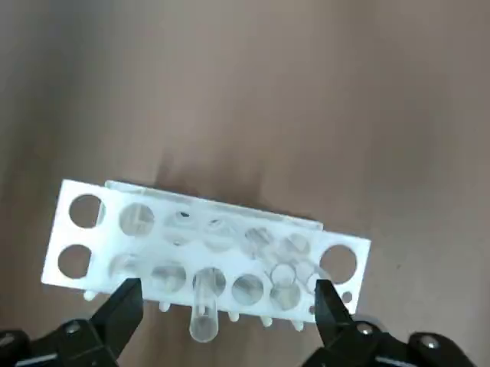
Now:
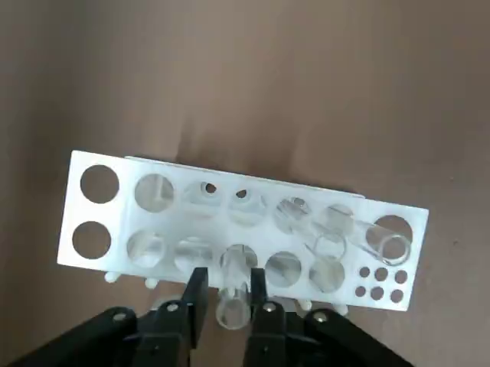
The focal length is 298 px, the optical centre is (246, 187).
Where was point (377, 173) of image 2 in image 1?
[333, 202]
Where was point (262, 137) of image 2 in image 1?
[234, 167]
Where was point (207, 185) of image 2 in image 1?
[183, 213]
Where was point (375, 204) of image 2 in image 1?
[326, 235]
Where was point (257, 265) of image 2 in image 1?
[225, 285]
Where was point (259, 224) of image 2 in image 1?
[228, 248]
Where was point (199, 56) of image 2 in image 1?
[180, 93]
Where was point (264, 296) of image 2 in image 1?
on the gripper
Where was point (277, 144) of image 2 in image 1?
[247, 175]
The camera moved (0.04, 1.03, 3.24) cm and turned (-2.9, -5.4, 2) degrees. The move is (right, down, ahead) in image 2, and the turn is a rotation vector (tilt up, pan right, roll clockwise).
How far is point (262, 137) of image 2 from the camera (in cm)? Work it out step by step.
Match in image 1: (234, 167)
Lens distortion: small
With the camera's turn undone = (234, 167) rotated by (2.9, 5.4, -2) degrees = (261, 152)
Disparity in y = 152 - 137 = 15 px
Pixels from centre = 152 - 187 = -35 px
Depth = (focal length · move down - pixels from centre · move ahead) / disparity = (298 · 1.03 - (-35) · 3.24) / 15 = (306.94 - (-113.4)) / 15 = 420.34 / 15 = 28.0 cm
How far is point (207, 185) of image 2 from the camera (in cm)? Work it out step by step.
Match in image 1: (183, 213)
Lens distortion: small
With the camera's turn undone = (183, 213) rotated by (2.9, 5.4, -2) degrees = (213, 199)
Disparity in y = 199 - 185 = 14 px
Pixels from centre = 199 - 187 = 12 px
Depth = (focal length · move down - pixels from centre · move ahead) / disparity = (298 · 1.03 - 12 · 3.24) / 14 = (306.94 - 38.88) / 14 = 268.06 / 14 = 19.1 cm
